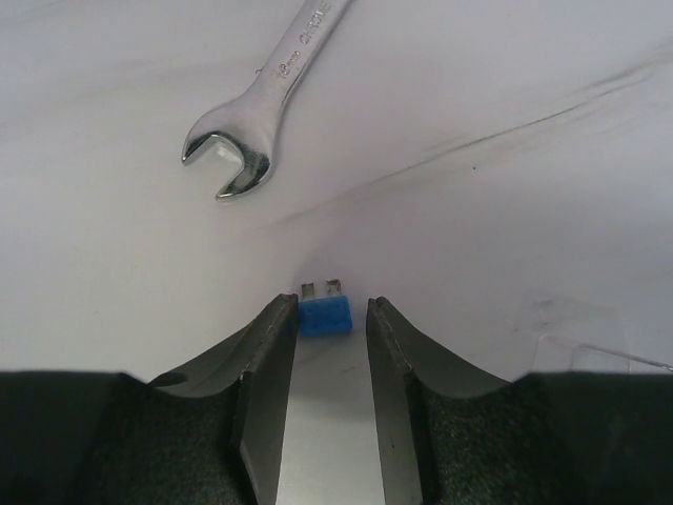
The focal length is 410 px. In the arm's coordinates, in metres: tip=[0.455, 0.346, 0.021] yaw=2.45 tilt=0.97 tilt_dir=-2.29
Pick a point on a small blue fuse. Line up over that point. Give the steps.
Small blue fuse: pixel (324, 317)
Where the gripper would land: (323, 305)
Error right in the picture ≈ 0.000 m
Error up in the picture ≈ -0.005 m
Picture right, in the arm's axes = (cos(yaw), sin(yaw)) = (cos(2.45), sin(2.45)) = (-0.770, 0.638)
Picture up, in the arm's axes = (-sin(yaw), cos(yaw)) = (-0.638, -0.770)
Move = error right × picture right + error up × picture up = 0.000 × (-0.770, 0.638) + (-0.005) × (-0.638, -0.770) = (0.003, 0.004) m
Goal = tip + move = (0.455, 0.346) + (0.003, 0.004) = (0.458, 0.350) m
Distance to move = √(0.003² + 0.004²) = 0.005 m
Already lined up (within 0.02 m)? 0.005 < 0.02, so yes
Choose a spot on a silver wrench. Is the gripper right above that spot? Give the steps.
Silver wrench: pixel (264, 105)
Where the gripper would land: (323, 305)
Error right in the picture ≈ -0.022 m
Error up in the picture ≈ 0.073 m
Picture right, in the arm's axes = (cos(yaw), sin(yaw)) = (cos(2.45), sin(2.45)) = (-0.770, 0.638)
Picture up, in the arm's axes = (-sin(yaw), cos(yaw)) = (-0.638, -0.770)
Move = error right × picture right + error up × picture up = -0.022 × (-0.770, 0.638) + 0.073 × (-0.638, -0.770) = (-0.030, -0.070) m
Goal = tip + move = (0.455, 0.346) + (-0.030, -0.070) = (0.425, 0.276) m
Distance to move = √((-0.030)² + (-0.070)²) = 0.076 m
Lined up (within 0.02 m)? 0.076 ≥ 0.02, so no
